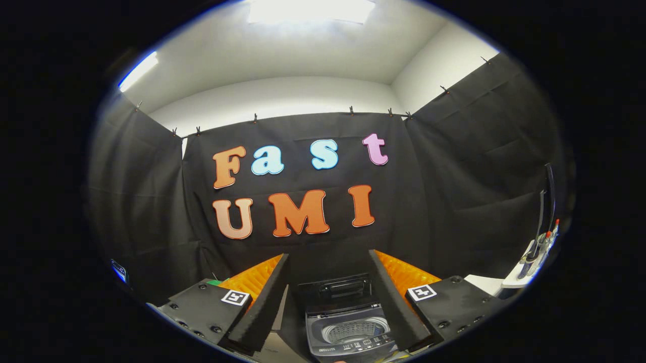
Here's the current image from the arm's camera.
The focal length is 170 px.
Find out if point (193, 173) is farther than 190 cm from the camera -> nope
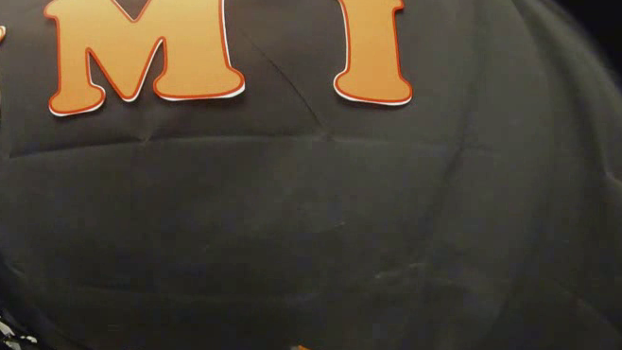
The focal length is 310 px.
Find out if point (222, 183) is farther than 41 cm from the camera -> yep
